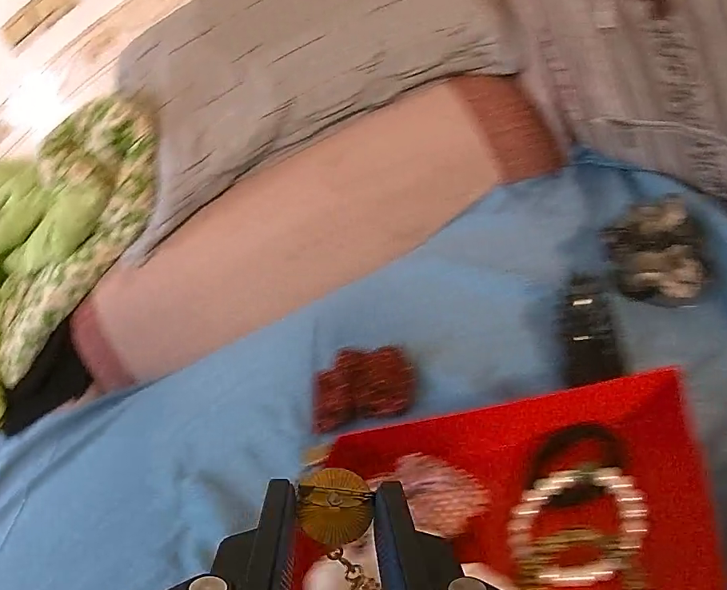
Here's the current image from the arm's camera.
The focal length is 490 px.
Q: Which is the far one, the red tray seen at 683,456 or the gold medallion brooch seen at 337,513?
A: Of the two, the red tray seen at 683,456 and the gold medallion brooch seen at 337,513, the farther is the red tray.
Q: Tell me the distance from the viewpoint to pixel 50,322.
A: In this image, the depth of pixel 50,322 is roughly 69.9 cm.
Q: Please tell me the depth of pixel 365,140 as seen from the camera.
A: Measured from the camera, pixel 365,140 is 65.7 cm away.
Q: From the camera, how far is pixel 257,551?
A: The estimated depth of pixel 257,551 from the camera is 8.4 cm.
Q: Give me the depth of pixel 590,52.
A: The distance from the camera to pixel 590,52 is 47.2 cm.
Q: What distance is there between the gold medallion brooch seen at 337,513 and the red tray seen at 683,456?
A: The segment joining the gold medallion brooch seen at 337,513 and the red tray seen at 683,456 has a length of 19.5 cm.
